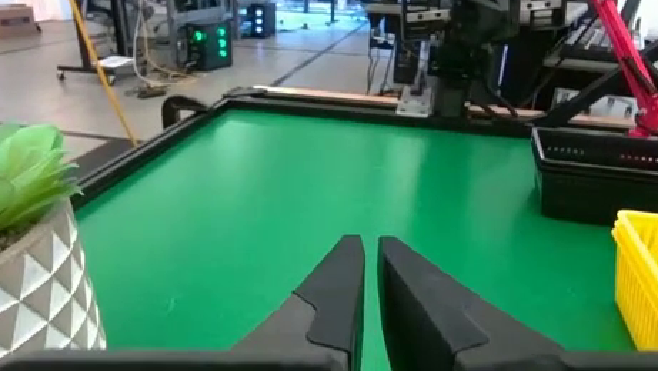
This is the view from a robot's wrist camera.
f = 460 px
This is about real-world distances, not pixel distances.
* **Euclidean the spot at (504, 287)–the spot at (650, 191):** 18.8 centimeters
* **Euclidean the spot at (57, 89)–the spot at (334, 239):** 437.8 centimeters
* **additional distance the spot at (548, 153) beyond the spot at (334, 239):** 10.5 centimeters
